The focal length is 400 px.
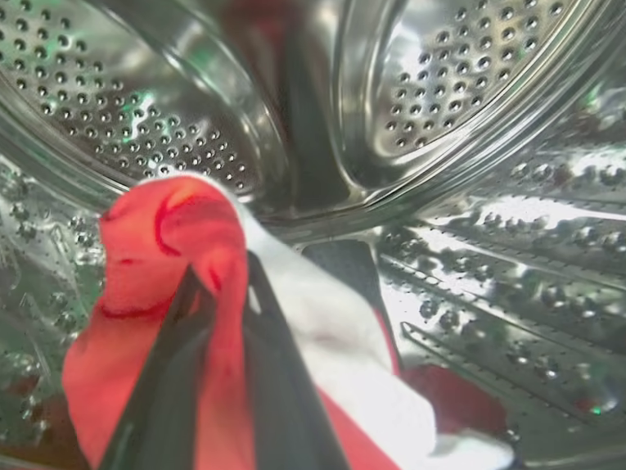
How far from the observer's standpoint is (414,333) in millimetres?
303

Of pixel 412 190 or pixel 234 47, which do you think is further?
pixel 412 190

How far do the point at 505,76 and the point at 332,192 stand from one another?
6.79 inches

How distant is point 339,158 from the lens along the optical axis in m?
0.39

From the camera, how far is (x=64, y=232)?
0.28 metres

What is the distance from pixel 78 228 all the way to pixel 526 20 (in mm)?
388

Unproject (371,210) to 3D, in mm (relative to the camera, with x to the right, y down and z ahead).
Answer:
(55, -24, 416)

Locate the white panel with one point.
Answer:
(340, 325)

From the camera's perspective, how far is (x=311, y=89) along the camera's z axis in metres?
0.34

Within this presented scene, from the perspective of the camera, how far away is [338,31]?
0.32 meters

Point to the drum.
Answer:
(103, 95)

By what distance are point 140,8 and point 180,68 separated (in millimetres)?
53

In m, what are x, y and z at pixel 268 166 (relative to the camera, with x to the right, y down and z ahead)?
(-0.043, -0.067, 0.394)

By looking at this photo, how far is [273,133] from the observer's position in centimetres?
37.1

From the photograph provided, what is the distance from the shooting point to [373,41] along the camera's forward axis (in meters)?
0.33

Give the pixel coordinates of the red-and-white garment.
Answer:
[152,243]

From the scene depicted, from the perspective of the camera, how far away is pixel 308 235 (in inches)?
16.33

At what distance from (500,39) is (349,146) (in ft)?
0.46
